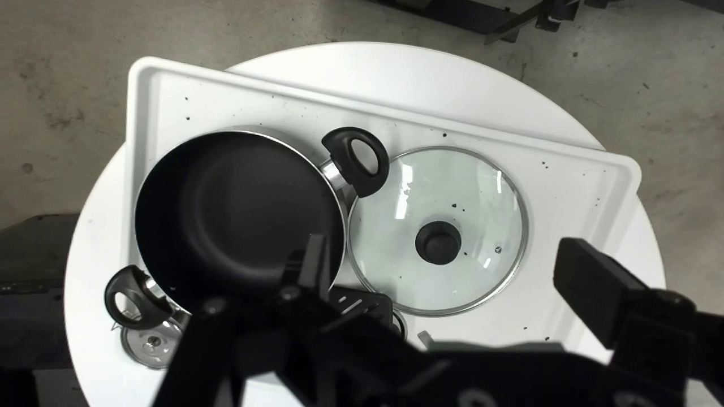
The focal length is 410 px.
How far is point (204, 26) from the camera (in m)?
1.18
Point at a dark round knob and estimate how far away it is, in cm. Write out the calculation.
Position in the image: (438, 242)
Edges: (417, 235), (459, 249)
Apparent size = sqrt((459 - 417)^2 + (249 - 235)^2) = 44 px
True size: about 5.9 cm
Depth = focal length * true size / apparent size = 410 * 5.9 / 44 = 55.0 cm
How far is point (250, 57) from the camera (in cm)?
120.4
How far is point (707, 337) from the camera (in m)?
0.11
